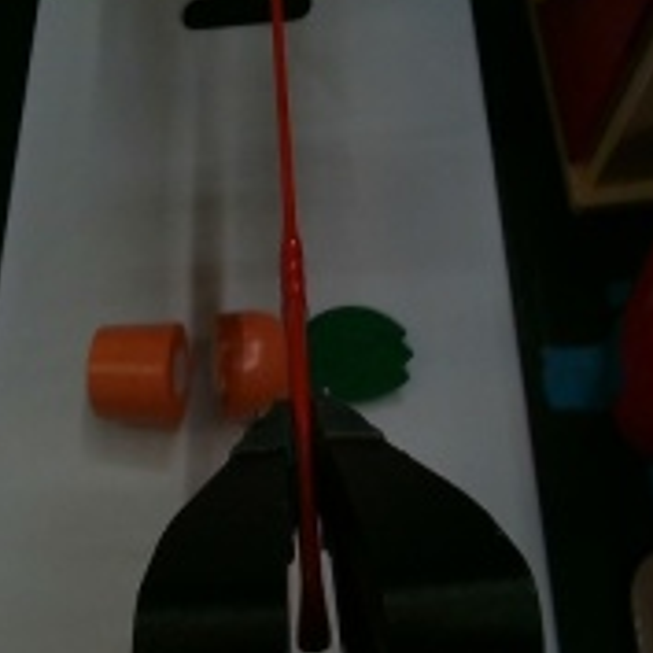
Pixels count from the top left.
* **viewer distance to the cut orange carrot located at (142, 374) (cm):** 23.5
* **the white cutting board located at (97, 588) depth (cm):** 23.3
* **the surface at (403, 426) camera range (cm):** 26.2
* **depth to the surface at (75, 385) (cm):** 26.2
